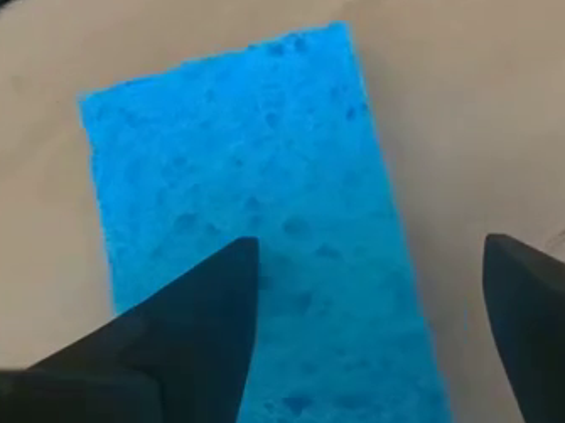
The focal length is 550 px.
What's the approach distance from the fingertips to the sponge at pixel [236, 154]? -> about 0.5 inches
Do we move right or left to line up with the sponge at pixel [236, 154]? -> left
